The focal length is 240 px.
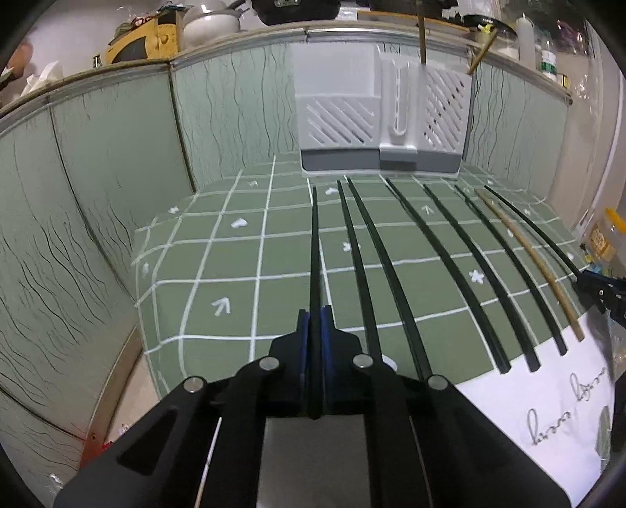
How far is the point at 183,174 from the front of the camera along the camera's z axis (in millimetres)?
728

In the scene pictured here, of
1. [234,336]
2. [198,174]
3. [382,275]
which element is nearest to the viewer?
[234,336]

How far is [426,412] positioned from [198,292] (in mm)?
159

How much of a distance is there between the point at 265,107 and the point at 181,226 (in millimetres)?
532

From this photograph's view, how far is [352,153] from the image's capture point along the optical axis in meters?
0.286

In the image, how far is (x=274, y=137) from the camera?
0.643 m

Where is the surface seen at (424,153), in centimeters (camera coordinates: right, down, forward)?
(15.4, -14.5, 28.2)

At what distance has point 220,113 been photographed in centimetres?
59.9

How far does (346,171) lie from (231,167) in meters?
0.562

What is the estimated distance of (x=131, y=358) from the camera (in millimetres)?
512

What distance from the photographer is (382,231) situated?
8.14 inches

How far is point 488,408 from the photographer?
87mm

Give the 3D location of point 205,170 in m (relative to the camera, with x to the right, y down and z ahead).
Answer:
(-0.376, -0.310, 0.744)

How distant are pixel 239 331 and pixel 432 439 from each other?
0.120 m

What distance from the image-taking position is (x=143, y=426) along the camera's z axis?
0.141 ft

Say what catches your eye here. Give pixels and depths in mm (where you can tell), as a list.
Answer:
- green checked tablecloth [234,289]: 163 mm
- white sheet [527,402]

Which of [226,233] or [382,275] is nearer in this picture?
[382,275]

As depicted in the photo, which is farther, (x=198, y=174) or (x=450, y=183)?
(x=198, y=174)
